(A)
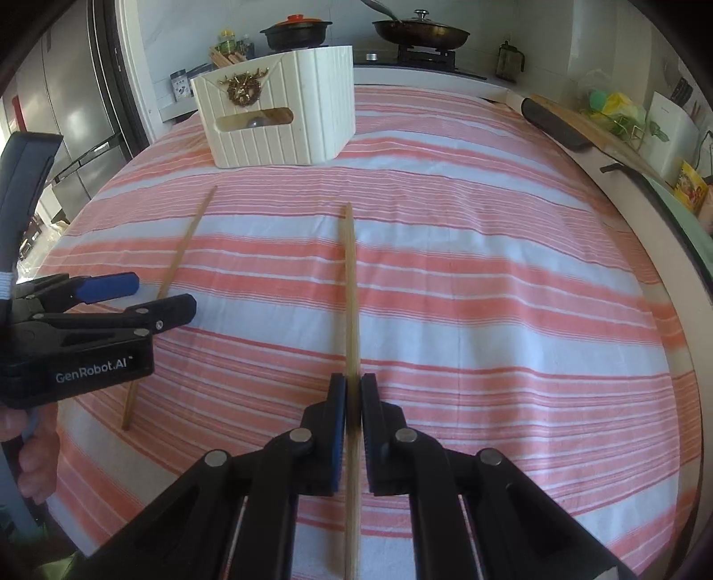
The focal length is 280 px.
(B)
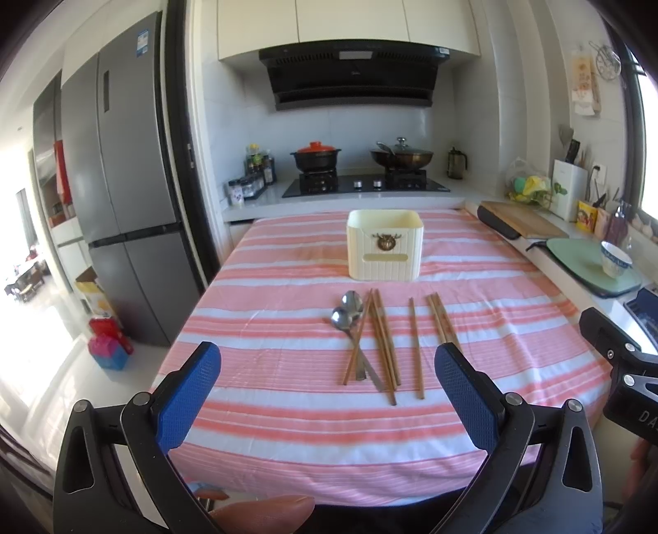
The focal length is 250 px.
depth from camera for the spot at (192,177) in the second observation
Close to 831 millimetres.
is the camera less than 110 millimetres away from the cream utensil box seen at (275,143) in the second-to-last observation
Nope
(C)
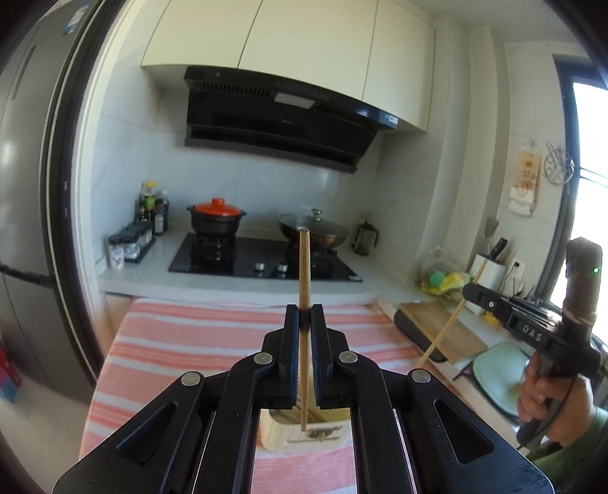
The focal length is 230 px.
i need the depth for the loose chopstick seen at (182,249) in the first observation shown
Around 190 millimetres.
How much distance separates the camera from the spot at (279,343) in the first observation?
That's 142 millimetres.
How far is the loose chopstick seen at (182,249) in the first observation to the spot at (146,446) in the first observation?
Somewhere around 153 millimetres.
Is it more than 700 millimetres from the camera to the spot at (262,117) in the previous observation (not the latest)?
Yep
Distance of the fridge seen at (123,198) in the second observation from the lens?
Approximately 878 millimetres.
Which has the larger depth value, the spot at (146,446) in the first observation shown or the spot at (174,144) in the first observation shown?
Farther: the spot at (174,144) in the first observation shown
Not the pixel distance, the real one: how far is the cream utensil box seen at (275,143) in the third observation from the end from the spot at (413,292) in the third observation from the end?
212 millimetres
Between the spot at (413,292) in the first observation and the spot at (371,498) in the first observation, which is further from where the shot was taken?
The spot at (413,292) in the first observation.
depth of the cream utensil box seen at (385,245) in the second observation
Its depth is about 511 millimetres.
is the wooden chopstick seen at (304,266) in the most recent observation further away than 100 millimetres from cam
Yep
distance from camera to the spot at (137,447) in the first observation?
Close to 103 millimetres.
